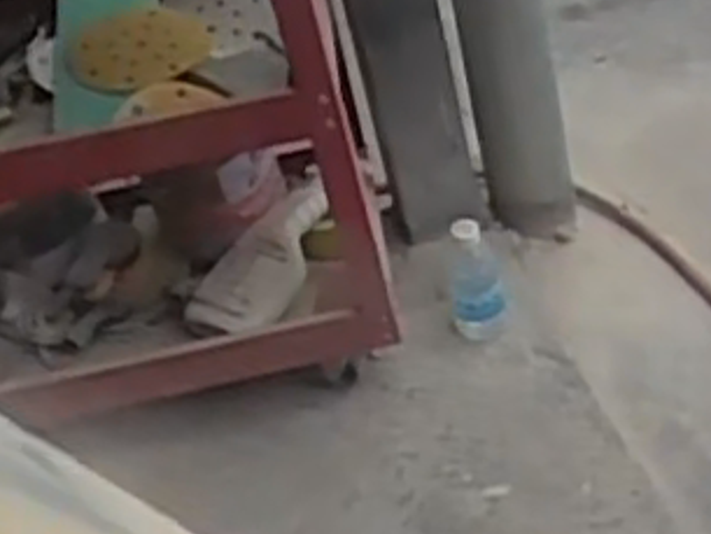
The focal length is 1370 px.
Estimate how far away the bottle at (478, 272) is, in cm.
164.7
